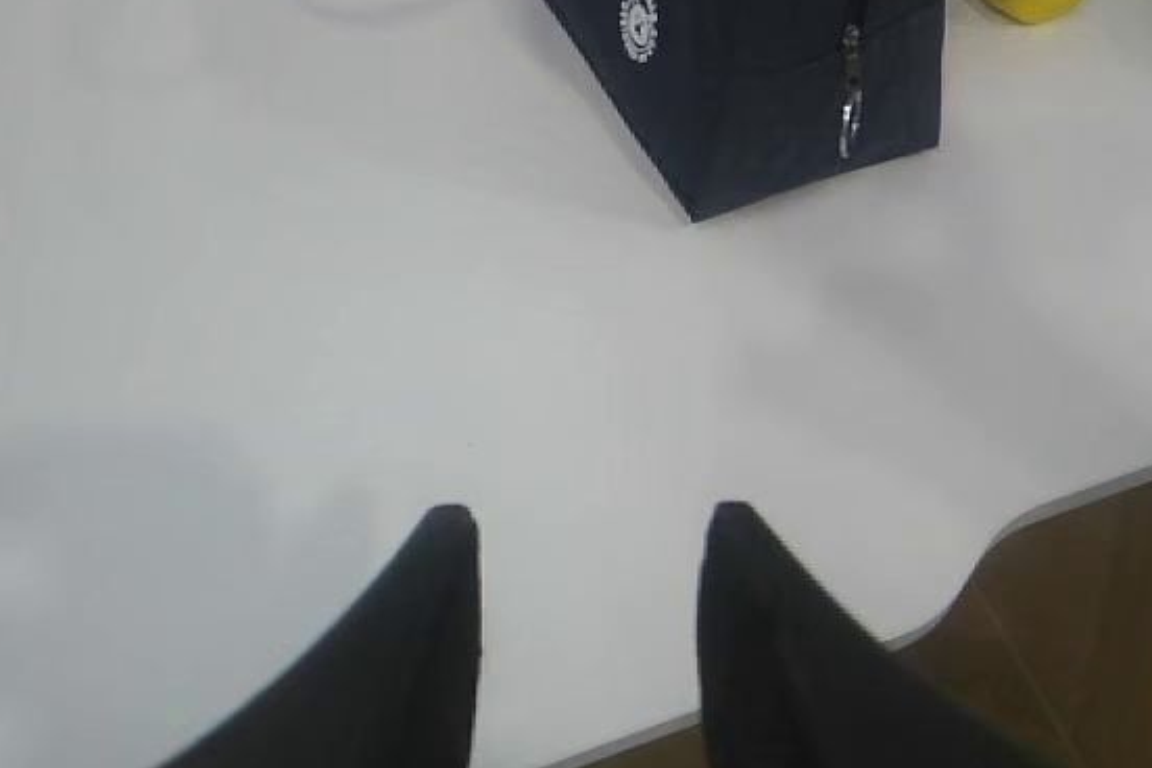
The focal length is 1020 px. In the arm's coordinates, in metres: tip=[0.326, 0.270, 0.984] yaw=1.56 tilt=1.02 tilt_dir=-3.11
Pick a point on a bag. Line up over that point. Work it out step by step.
Bag: at (735, 28)
Spot straight below the gripper: below the image
Error right in the image ≈ 0.049 m
Error up in the image ≈ 0.270 m
Image right, in the arm's axes = (cos(yaw), sin(yaw)) = (cos(1.56), sin(1.56)) = (0.011, 1.000)
Image up, in the arm's axes = (-sin(yaw), cos(yaw)) = (-1.000, 0.011)
Move = error right · image right + error up · image up = 0.049 · (0.011, 1.000) + 0.270 · (-1.000, 0.011) = (-0.269, 0.052) m
Target = tip + move = (0.326, 0.270) + (-0.269, 0.052) = (0.057, 0.322) m
Length of the move = √((-0.269)² + 0.052²) = 0.274 m
Lined up before moving (within 0.02 m)? 0.274 ≥ 0.02, so no
